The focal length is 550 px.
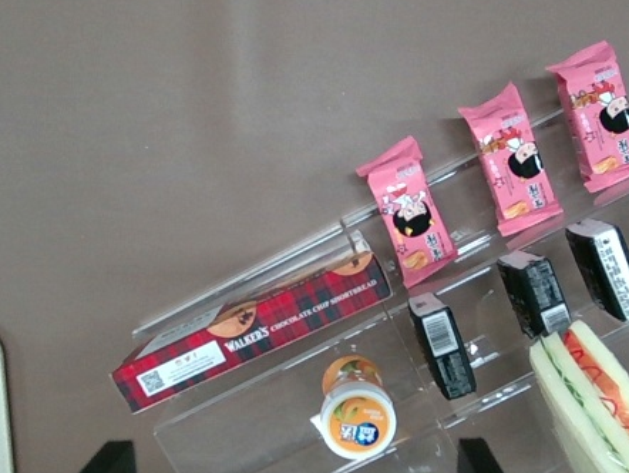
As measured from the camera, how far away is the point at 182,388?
456mm

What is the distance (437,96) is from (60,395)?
491 millimetres

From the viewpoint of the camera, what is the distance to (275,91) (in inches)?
21.30

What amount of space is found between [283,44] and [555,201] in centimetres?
29.6

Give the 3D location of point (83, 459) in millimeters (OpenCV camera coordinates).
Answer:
(-244, 236, 578)

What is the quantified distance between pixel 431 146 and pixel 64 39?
1.215 ft

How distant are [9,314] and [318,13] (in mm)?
432

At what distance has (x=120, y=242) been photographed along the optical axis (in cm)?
55.7

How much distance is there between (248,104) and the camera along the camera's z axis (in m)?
0.543

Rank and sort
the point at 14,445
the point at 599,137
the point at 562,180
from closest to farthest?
the point at 599,137 → the point at 562,180 → the point at 14,445

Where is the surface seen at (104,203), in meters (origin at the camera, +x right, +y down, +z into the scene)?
(-0.208, -0.033, 0.554)

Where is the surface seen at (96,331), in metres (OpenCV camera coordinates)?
(-0.223, 0.097, 0.565)

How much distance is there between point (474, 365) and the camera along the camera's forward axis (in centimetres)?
54.8

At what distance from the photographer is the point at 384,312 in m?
0.534

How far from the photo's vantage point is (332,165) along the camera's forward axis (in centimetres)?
54.6

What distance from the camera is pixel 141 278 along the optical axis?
559mm

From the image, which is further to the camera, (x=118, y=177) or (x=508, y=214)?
(x=118, y=177)

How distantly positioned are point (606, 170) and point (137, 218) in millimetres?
445

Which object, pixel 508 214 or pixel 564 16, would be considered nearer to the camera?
pixel 508 214

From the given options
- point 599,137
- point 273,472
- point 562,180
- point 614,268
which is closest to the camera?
point 614,268

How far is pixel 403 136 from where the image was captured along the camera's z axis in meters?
0.542

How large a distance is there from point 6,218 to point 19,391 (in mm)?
179

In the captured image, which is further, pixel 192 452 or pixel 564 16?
pixel 192 452
